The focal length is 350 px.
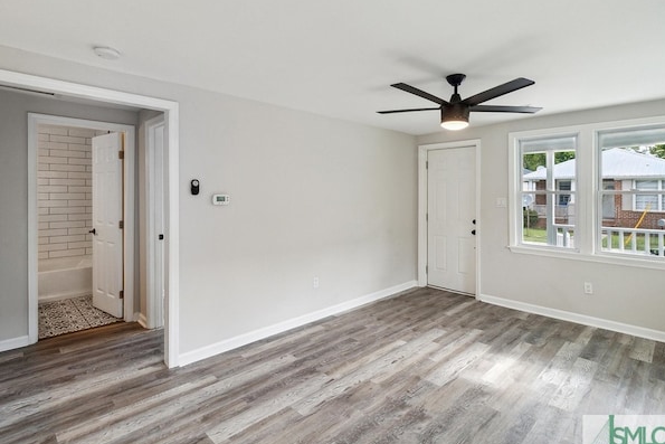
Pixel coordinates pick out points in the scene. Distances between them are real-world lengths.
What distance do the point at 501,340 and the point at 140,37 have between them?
3.92 meters

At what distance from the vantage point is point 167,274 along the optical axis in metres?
3.05

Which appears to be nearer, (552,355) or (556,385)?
(556,385)

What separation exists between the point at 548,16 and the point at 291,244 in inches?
115

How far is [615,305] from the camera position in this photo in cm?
371

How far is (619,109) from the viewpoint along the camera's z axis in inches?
143

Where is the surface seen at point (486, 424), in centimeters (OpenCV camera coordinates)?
(99, 130, 221)

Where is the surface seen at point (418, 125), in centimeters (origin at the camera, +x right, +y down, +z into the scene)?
(116, -129, 467)

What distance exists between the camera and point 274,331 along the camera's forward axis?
12.2 ft

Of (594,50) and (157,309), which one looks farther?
(157,309)

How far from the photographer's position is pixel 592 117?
3.79 meters

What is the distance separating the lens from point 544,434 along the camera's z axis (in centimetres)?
210

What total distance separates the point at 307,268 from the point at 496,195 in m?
2.67

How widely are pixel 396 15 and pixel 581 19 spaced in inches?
40.4

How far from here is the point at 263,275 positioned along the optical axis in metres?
3.64

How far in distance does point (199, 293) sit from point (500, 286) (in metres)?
3.72

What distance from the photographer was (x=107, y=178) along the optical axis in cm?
423

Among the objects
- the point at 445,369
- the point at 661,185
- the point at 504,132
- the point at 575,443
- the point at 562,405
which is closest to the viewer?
the point at 575,443

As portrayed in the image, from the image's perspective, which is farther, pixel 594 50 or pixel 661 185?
pixel 661 185

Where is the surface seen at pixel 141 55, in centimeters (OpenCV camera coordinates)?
(-131, -114, 243)

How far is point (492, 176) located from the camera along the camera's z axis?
461 cm

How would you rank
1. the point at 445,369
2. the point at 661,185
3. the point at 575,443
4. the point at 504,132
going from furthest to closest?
1. the point at 504,132
2. the point at 661,185
3. the point at 445,369
4. the point at 575,443

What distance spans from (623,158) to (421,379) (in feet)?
10.7
